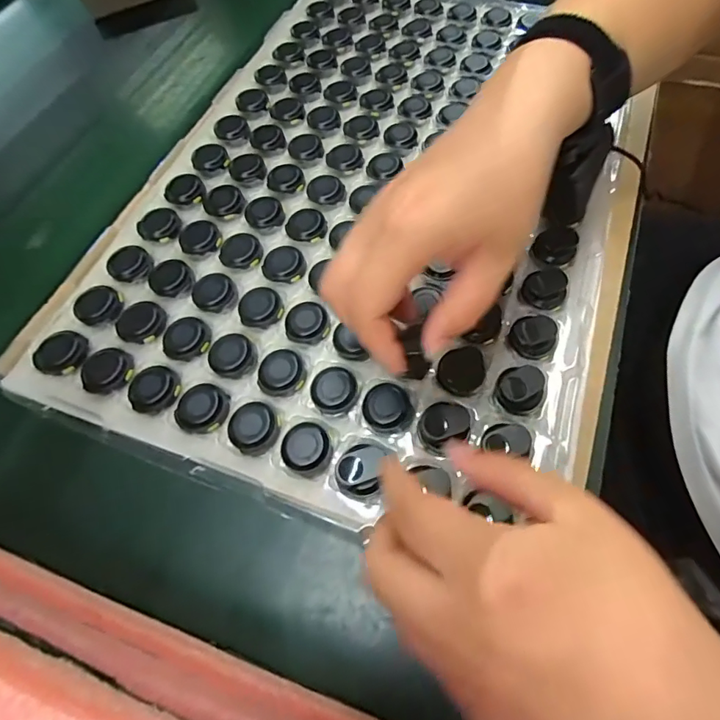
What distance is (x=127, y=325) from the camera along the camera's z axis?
1.114ft

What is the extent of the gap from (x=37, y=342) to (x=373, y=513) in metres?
0.252

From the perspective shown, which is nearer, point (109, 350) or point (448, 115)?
point (109, 350)

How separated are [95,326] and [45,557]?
0.455 feet

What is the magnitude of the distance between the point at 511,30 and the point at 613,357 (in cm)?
34.3

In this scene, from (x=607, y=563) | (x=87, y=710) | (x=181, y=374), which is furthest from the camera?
(x=181, y=374)

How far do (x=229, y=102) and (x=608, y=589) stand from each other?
45.0 centimetres

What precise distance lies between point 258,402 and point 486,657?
190mm

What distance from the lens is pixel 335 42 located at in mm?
435

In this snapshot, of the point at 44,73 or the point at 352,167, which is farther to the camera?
the point at 44,73

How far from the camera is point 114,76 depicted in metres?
0.524

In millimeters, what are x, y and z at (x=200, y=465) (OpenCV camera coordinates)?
(-92, 59, 305)

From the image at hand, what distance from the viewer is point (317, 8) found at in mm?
457

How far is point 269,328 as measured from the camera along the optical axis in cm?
32.8

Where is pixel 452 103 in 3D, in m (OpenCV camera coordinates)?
(0.084, -0.233, 0.387)

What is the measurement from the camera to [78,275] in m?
0.363

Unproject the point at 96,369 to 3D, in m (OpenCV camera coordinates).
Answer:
(-0.169, 0.002, 0.331)

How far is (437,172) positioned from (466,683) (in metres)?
0.193

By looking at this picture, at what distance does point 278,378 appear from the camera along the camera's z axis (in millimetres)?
311

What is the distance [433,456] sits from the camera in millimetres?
284

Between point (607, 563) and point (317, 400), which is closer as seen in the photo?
point (607, 563)

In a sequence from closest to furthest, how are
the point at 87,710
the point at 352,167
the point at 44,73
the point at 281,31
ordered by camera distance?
1. the point at 87,710
2. the point at 352,167
3. the point at 281,31
4. the point at 44,73

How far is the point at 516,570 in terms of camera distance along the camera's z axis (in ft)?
0.529
